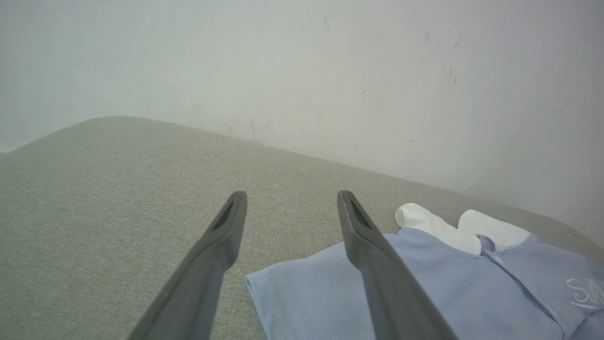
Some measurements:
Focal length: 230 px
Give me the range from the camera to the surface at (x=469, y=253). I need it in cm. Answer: 24.9 centimeters.
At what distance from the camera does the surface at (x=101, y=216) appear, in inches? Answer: 8.6 inches.
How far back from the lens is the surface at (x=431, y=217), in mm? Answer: 268 millimeters.
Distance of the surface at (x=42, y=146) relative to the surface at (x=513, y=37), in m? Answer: 0.826 meters.
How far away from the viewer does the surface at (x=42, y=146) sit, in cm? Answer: 30.8 centimeters.
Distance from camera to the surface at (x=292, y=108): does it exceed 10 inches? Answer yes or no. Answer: Yes.
